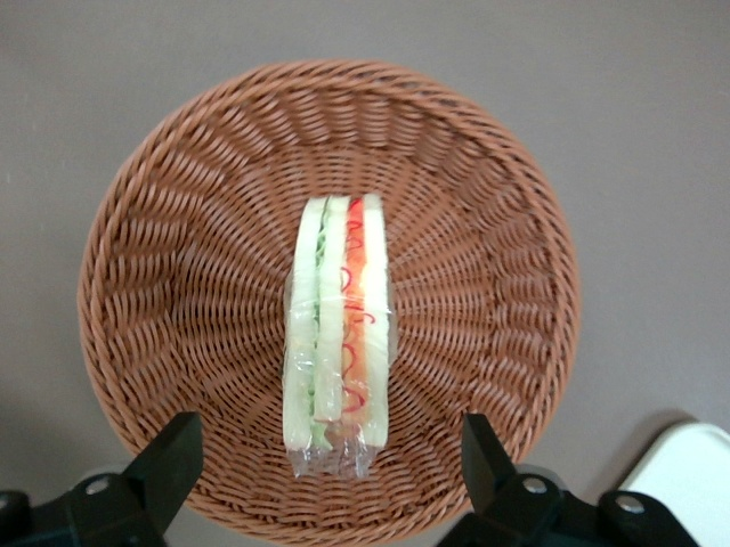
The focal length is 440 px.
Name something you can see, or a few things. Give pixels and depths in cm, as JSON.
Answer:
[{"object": "sandwich", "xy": [340, 331], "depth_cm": 22.2}, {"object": "basket", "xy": [183, 285], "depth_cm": 29.5}]

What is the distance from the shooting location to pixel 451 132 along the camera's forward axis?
258 mm

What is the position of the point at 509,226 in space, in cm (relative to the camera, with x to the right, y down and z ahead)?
(8.9, -3.4, 28.0)

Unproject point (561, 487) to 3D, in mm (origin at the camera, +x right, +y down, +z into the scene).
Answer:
(46, 50, 105)

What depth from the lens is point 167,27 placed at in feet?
0.932

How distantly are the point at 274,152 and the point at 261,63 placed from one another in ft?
0.198

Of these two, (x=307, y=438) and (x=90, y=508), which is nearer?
(x=90, y=508)

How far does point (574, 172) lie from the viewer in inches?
12.38

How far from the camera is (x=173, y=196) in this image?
0.266m

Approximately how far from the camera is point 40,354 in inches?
11.91

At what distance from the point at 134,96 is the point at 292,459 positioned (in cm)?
25.1

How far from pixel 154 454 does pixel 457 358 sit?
0.226 meters

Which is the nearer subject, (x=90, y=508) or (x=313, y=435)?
(x=90, y=508)

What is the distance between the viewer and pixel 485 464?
0.116 metres

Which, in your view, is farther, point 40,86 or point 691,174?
point 691,174

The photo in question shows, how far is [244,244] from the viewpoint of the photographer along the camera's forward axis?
11.62 inches

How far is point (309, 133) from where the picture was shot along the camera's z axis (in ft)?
0.925

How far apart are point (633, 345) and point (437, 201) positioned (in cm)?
18.9
